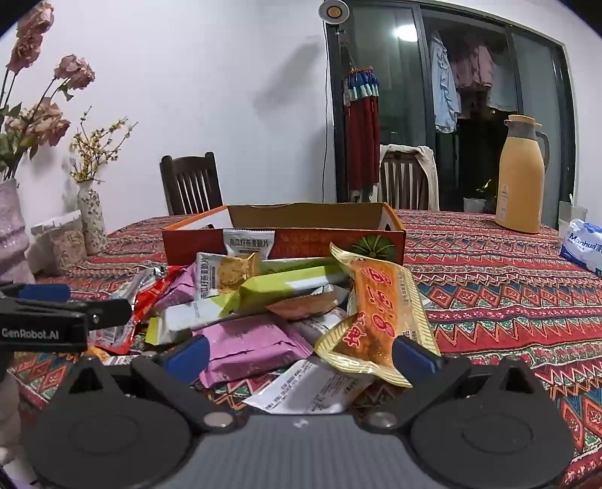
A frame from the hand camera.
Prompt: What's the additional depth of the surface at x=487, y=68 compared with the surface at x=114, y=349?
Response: 1470 mm

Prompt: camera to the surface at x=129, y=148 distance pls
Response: 778 mm

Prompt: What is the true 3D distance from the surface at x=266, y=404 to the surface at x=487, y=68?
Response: 3118 mm

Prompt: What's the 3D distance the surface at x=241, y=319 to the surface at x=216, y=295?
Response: 65 mm

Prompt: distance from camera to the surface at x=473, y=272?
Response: 358 mm

